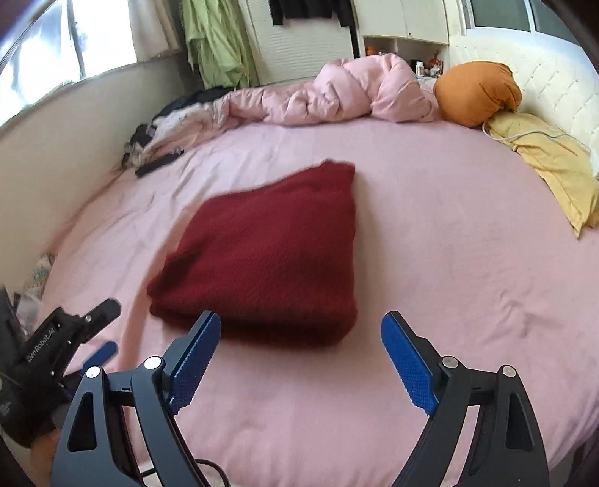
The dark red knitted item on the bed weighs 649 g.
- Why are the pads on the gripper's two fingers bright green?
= The pads on the gripper's fingers are blue, not green.
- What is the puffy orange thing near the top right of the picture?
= An orange pillow
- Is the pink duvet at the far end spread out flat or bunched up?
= Bunched up
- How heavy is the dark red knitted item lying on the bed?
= 649 g
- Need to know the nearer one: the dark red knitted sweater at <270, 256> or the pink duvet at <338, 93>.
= dark red knitted sweater
